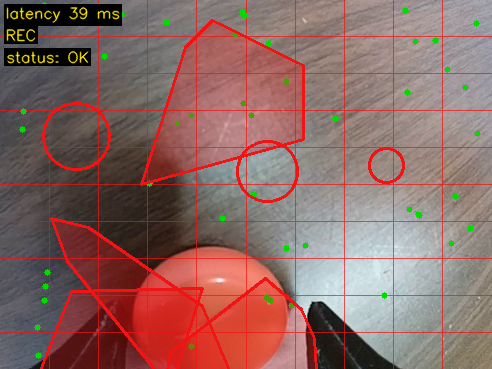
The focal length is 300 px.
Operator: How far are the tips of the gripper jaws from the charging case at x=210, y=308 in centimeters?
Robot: About 1.5 centimeters.
